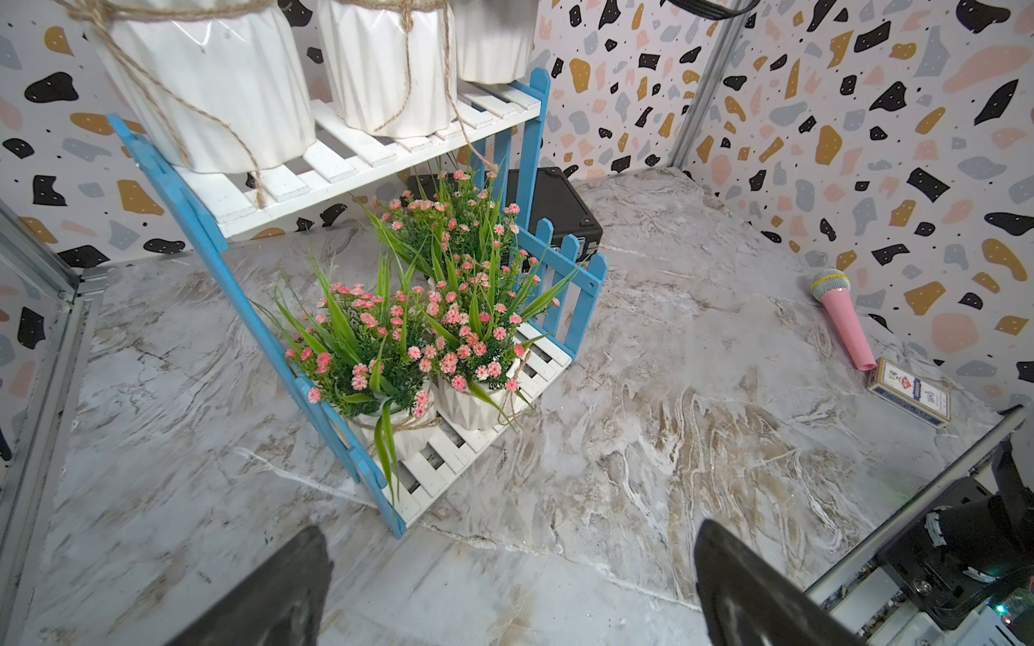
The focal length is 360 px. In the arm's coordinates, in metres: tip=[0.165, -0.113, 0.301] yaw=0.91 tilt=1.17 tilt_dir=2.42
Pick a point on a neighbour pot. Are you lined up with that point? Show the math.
Neighbour pot: pixel (493, 23)
Spot straight below the gripper: (467, 623)
Offset right in the picture: about -0.017 m (measured in the arm's xy plane; from this camera angle, the point appears right of the landing spot)
Offset up in the picture: about 0.304 m
Picture right, in the arm's axes = (cos(yaw), sin(yaw)) = (cos(0.91), sin(0.91)) = (0.614, 0.790)
Picture up, in the arm's axes = (-sin(yaw), cos(yaw)) = (-0.790, 0.614)
Move = offset right * picture right + offset up * picture up = -0.017 * (0.614, 0.790) + 0.304 * (-0.790, 0.614) = (-0.251, 0.173) m
New position = tip + move = (0.165, -0.113) + (-0.251, 0.173) = (-0.086, 0.060) m
Distance to move = sqrt((-0.251)^2 + 0.173^2) = 0.305 m
Lined up (within 0.02 m)? 0.305 >= 0.02, so no
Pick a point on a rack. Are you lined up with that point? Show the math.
Rack: pixel (213, 209)
Spot straight below the gripper: (467, 623)
Offset right in the picture: about -0.157 m
Offset up in the picture: about 0.149 m
Picture right, in the arm's axes = (cos(yaw), sin(yaw)) = (cos(0.91), sin(0.91)) = (0.614, 0.790)
Picture up, in the arm's axes = (-sin(yaw), cos(yaw)) = (-0.790, 0.614)
Move = offset right * picture right + offset up * picture up = -0.157 * (0.614, 0.790) + 0.149 * (-0.790, 0.614) = (-0.214, -0.033) m
New position = tip + move = (0.165, -0.113) + (-0.214, -0.033) = (-0.049, -0.146) m
Distance to move = sqrt((-0.214)^2 + (-0.033)^2) = 0.217 m
Lined up (within 0.02 m)? 0.217 >= 0.02, so no
